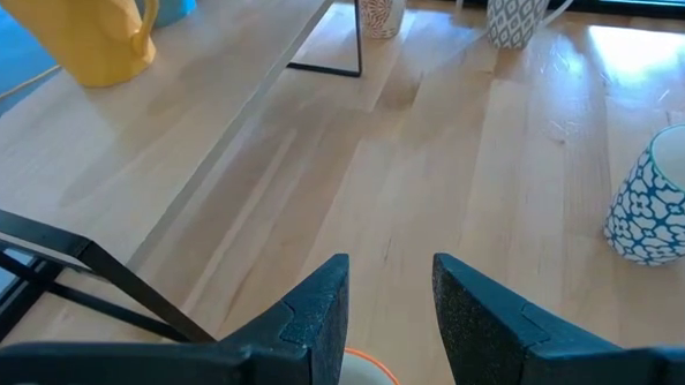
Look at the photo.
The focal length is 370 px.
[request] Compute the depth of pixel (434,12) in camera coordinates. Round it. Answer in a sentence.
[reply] Measured from the camera, pixel (434,12) is 64 cm away.
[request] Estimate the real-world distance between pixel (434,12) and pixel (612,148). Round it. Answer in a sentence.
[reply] The actual distance between pixel (434,12) and pixel (612,148) is close to 37 cm.
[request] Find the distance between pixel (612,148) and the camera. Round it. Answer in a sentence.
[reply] From where the picture was taken, pixel (612,148) is about 42 cm away.
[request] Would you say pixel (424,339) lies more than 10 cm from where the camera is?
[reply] yes
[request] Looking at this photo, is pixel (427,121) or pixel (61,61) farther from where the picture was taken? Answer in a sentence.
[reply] Of pixel (427,121) and pixel (61,61), the one sitting further away is pixel (427,121).
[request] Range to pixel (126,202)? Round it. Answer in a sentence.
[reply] The camera is separated from pixel (126,202) by 24 cm.
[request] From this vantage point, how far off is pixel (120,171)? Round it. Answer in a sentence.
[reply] By my estimate, pixel (120,171) is 26 cm from the camera.
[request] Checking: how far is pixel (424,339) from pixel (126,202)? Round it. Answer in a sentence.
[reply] The estimated distance from pixel (126,202) to pixel (424,339) is 25 cm.
